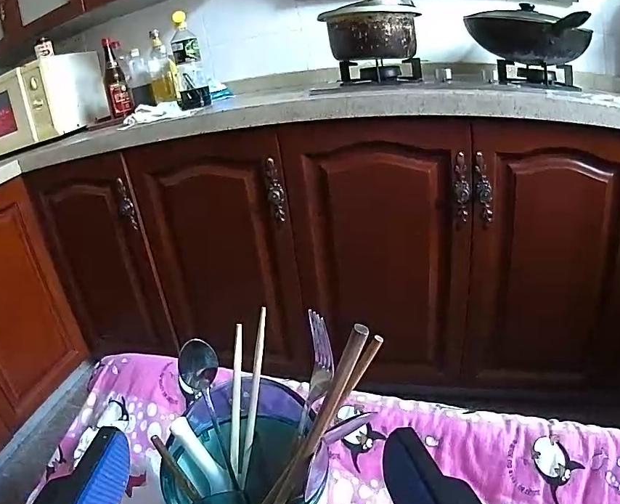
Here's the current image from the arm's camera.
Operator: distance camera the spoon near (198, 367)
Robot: 293 millimetres
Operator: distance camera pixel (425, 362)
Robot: 1084 millimetres
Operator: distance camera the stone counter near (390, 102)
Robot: 827 millimetres
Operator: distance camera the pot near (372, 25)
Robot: 928 millimetres
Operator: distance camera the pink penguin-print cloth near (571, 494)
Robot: 304 millimetres
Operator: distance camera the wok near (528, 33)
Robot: 838 millimetres
